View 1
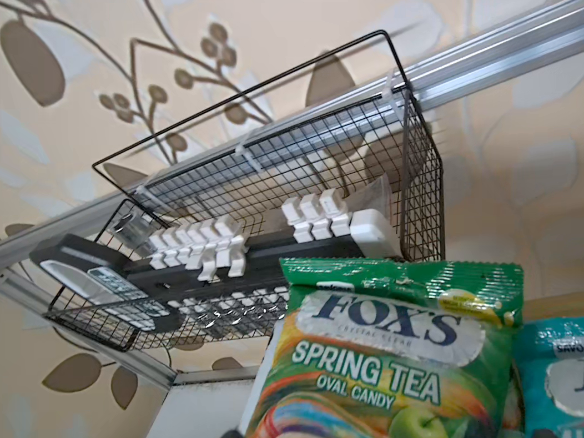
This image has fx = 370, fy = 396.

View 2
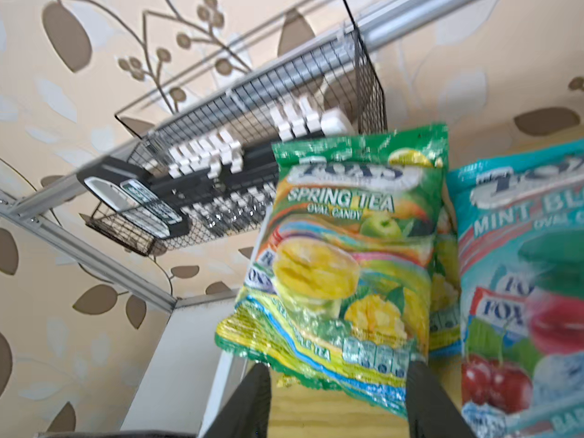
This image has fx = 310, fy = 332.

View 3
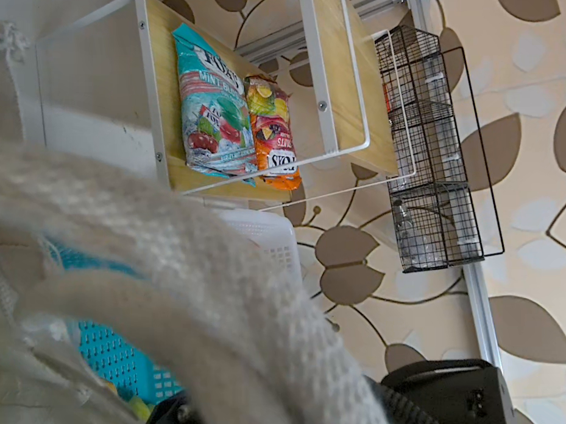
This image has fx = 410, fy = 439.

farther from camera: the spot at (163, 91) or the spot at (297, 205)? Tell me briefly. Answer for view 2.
the spot at (163, 91)
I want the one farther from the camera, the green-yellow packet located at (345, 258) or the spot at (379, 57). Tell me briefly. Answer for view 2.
The farther one is the spot at (379, 57).
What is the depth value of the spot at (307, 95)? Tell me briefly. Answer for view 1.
Close to 36.9cm.
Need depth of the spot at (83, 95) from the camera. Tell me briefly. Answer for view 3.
Depth: 52.7cm.
